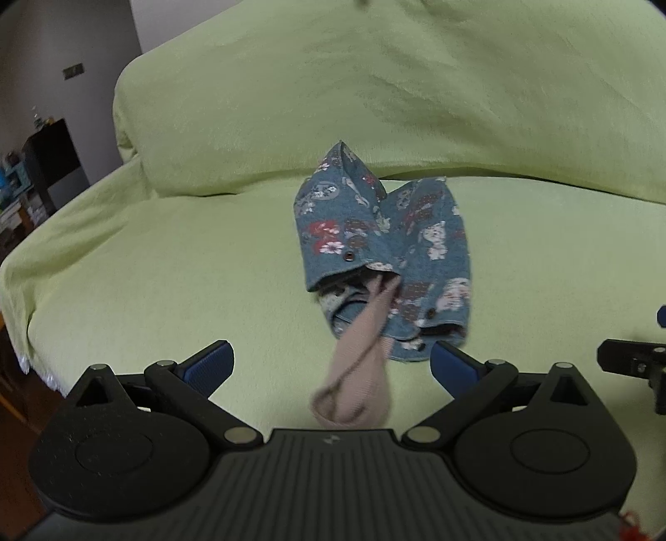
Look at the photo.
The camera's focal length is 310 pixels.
<question>I need to know which of pixel x=289, y=158 and pixel x=562, y=316 is farther from the camera.</question>
<answer>pixel x=289, y=158</answer>
<question>distance from camera to pixel x=396, y=420? (in metres)</question>
<answer>0.243 metres</answer>
<question>does pixel x=99, y=109 sit further than 1 metre away from the lens</question>
<answer>yes</answer>
<question>Tell me the distance from the viewpoint to pixel x=291, y=29. (in metres)</question>
<answer>0.466 metres</answer>
<question>From the viewpoint of this shot, is pixel x=324, y=324 under 0.2 metres away?</question>
<answer>no</answer>
